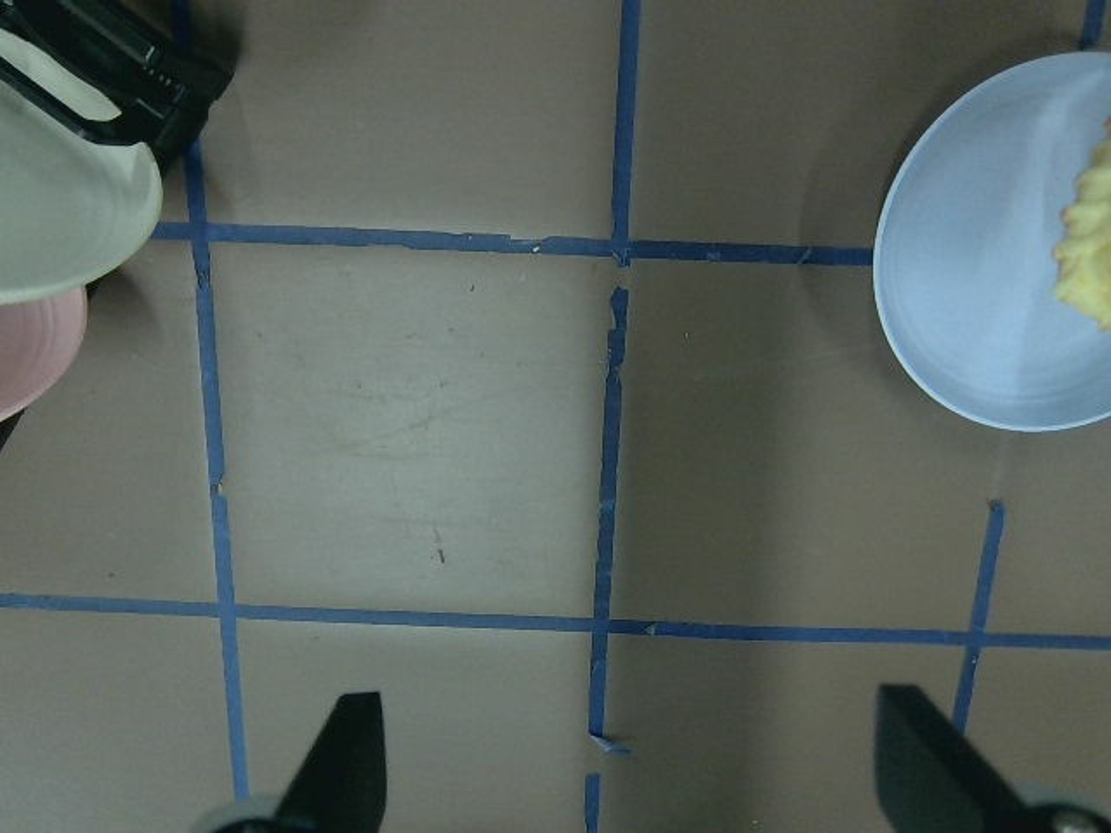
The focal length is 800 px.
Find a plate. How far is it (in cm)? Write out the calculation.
Position in the image: (978, 328)
Opposite edges: (992, 78), (992, 426)
Size in the image = 426 - 78 = 348 px
Real size ≈ 18.8 cm
Distance = focal length × real size / size in the image = 800 × 18.8 / 348 = 43.2 cm
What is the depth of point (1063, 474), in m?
0.490
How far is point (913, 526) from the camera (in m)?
0.502
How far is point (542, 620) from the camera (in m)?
0.524
